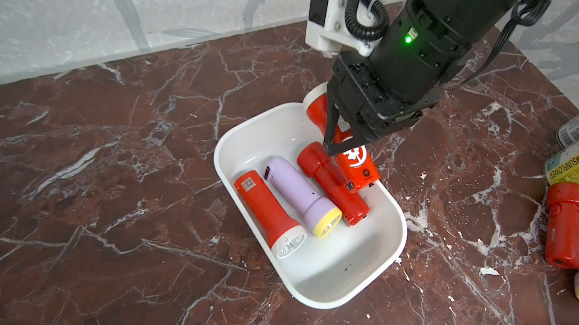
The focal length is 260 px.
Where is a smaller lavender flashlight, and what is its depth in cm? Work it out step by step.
Pixel: (317, 209)
Edges: (267, 163), (332, 227)
Span in pixels = sqrt((332 - 267)^2 + (227 - 163)^2) = 91 px
Real span: about 12.2 cm
Depth = focal length * real span / span in pixels = 260 * 12.2 / 91 = 34.9 cm
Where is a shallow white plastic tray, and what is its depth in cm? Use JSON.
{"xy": [333, 266], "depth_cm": 34.3}
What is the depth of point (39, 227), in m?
0.326
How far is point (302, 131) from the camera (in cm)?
40.1
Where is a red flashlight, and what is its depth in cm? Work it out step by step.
Pixel: (315, 163)
Edges: (305, 148), (359, 220)
Span in pixels = sqrt((359 - 305)^2 + (220 - 148)^2) = 90 px
Real span: about 12.1 cm
Depth = focal length * real span / span in pixels = 260 * 12.1 / 90 = 35.0 cm
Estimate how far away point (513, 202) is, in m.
0.420
